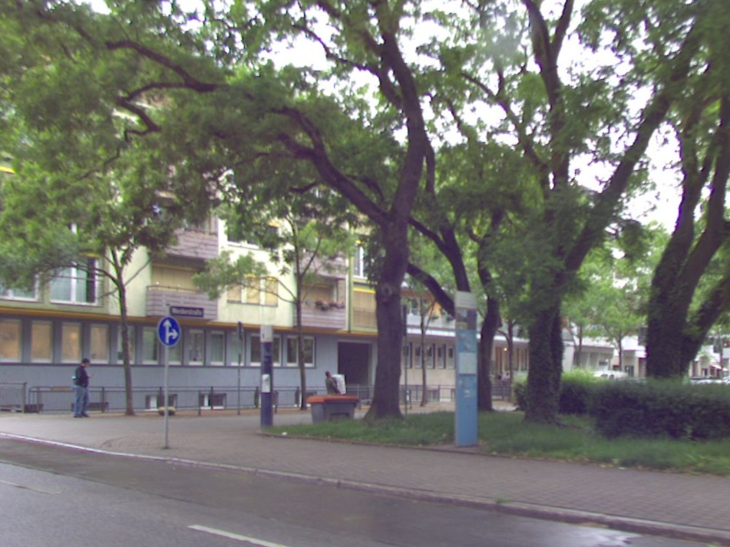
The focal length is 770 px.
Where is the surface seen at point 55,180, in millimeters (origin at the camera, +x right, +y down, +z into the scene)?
(-7933, -2279, 20310)

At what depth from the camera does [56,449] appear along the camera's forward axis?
16.0 m

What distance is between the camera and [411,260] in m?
19.9

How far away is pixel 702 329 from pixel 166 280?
25180mm

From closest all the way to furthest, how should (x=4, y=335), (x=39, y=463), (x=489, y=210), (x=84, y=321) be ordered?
(x=39, y=463)
(x=489, y=210)
(x=4, y=335)
(x=84, y=321)

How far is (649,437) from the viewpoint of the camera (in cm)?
1349

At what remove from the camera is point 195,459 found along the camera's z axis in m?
13.6

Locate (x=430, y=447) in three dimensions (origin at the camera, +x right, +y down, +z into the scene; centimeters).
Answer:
(122, 313, 1386)

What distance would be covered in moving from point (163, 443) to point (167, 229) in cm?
867

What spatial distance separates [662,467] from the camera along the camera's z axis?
1069 centimetres

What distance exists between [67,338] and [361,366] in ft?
66.8

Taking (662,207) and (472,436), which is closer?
(472,436)

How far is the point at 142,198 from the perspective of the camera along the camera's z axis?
2311cm

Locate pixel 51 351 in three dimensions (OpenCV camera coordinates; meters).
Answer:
(-13.32, 3.26, 32.90)

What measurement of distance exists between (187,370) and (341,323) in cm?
981

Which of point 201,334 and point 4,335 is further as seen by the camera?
point 201,334

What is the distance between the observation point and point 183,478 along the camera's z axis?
447 inches

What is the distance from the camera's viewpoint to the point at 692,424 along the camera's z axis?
13256mm

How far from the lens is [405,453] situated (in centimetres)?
1331

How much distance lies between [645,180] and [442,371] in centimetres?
3441

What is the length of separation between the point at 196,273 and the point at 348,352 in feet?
48.9

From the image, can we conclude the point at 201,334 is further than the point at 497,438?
Yes

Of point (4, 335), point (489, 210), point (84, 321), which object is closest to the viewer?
point (489, 210)
